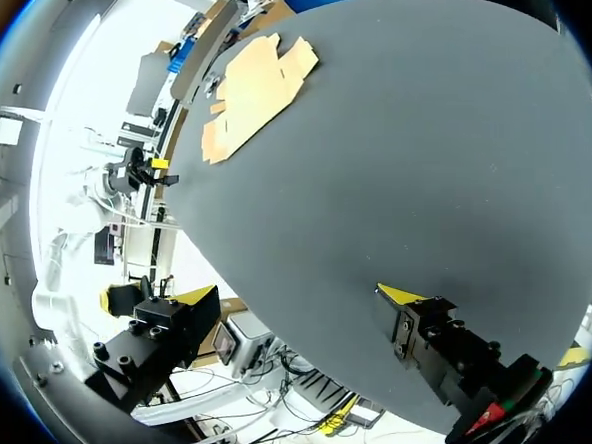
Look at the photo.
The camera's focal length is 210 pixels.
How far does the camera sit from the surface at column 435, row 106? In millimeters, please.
~179 mm.
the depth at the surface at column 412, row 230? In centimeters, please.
~19.4 cm.
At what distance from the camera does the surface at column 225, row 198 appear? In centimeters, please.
~41.4 cm.
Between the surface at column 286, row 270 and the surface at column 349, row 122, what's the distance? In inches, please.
~8.7 in.
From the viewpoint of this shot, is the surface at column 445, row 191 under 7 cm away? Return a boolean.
False
